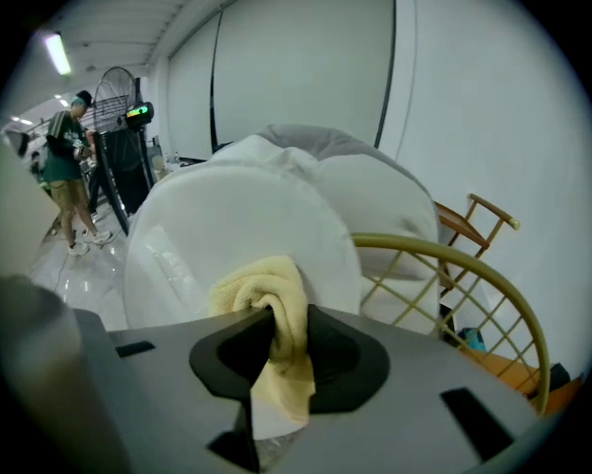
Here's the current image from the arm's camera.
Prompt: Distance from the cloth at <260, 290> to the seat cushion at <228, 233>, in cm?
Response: 6.5 cm

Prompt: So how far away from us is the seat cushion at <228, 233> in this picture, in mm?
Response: 129 mm

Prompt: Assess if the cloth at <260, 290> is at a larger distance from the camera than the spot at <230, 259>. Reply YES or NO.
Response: NO

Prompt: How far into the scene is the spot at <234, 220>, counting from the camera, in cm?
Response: 12.1 cm

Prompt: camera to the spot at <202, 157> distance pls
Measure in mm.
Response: 1668 mm

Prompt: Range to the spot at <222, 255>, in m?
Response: 0.131 m

